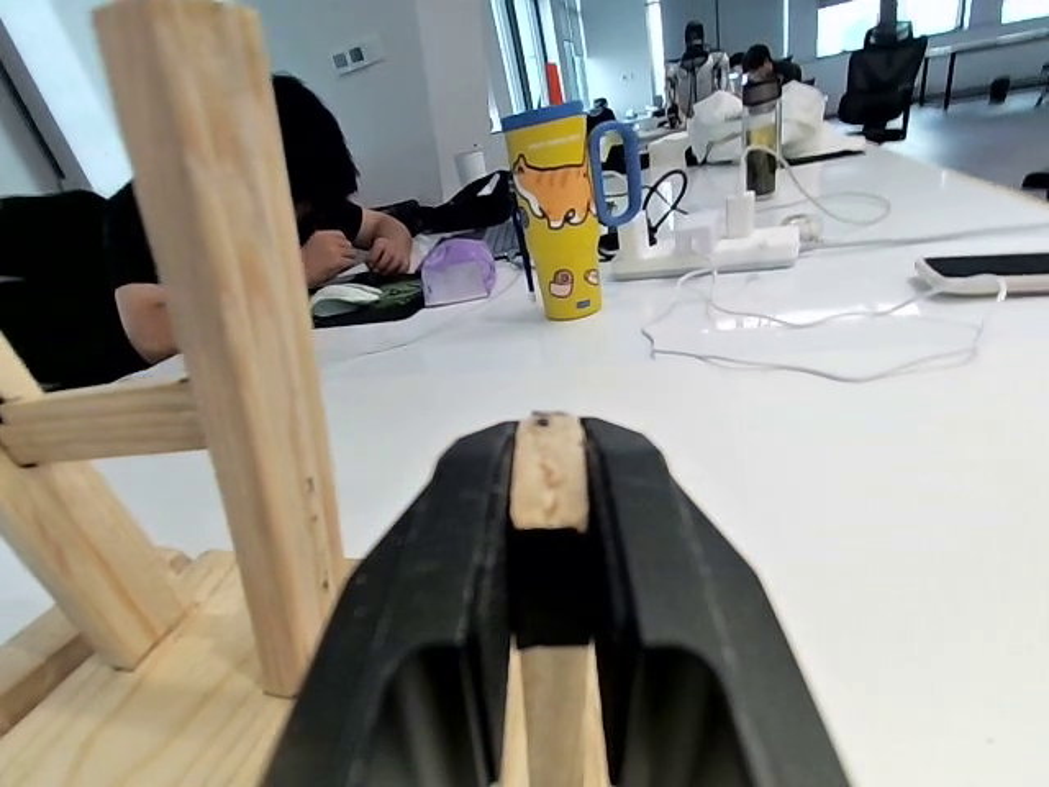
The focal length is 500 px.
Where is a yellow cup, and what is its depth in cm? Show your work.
Location: (554, 164)
Edges: (564, 106), (601, 285)
Apparent span = √((601 − 564)² + (285 − 106)²) = 183 px
True span ≈ 17.8 cm
Distance = focal length × true span / apparent span = 500 × 17.8 / 183 = 48.6 cm
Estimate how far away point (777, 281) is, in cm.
52.6
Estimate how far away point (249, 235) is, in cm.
12.8
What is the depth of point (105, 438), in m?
0.17
